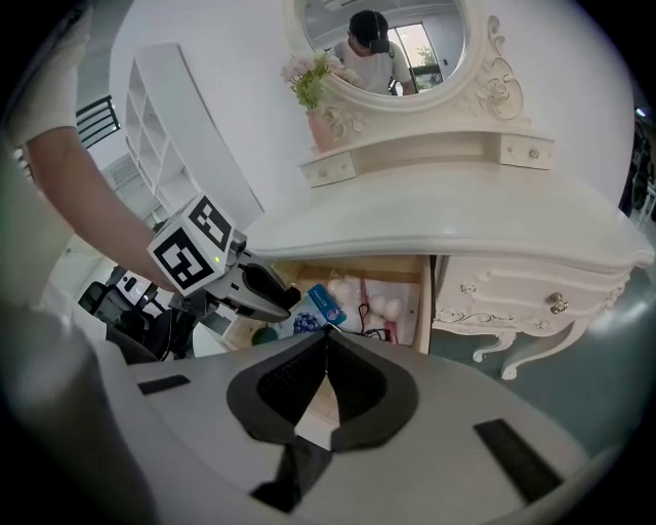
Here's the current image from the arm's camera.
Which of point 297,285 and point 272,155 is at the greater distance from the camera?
point 272,155
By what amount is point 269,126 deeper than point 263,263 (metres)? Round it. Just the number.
0.26
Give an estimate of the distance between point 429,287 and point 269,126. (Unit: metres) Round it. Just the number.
0.76
